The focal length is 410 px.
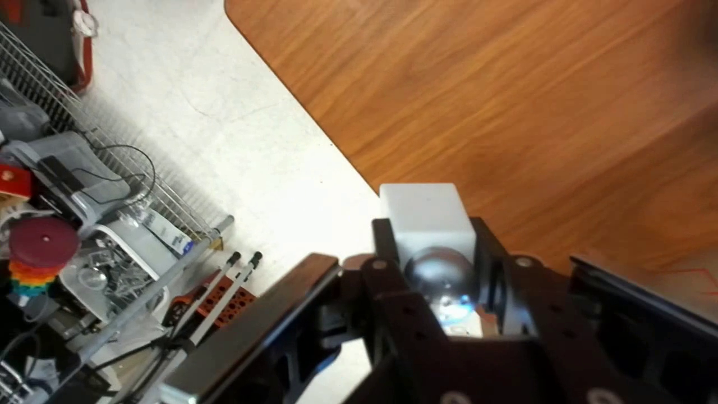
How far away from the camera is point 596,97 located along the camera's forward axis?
258mm

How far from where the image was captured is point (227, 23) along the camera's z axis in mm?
1032

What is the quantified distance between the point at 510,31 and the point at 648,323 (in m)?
0.21

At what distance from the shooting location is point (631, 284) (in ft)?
0.35

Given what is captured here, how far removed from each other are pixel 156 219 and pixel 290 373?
4.238ft

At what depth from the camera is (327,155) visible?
109.0 cm

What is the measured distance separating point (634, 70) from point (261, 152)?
1.00 metres

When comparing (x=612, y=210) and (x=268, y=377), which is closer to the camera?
(x=268, y=377)

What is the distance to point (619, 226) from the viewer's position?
11.27 inches

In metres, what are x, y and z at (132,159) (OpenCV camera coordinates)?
(-0.704, -0.138, 1.276)

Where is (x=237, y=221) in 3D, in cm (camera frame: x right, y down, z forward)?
(-37.6, 5.5, 126.8)

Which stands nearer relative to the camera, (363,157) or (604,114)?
(604,114)

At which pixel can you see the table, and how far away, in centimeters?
(477, 113), 28.0 centimeters

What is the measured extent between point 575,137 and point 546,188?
3.9 centimetres

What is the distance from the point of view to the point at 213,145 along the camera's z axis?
1179 mm

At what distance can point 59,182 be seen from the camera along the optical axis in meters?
1.09

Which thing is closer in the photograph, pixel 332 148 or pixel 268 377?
pixel 268 377

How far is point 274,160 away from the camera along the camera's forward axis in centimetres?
114.1
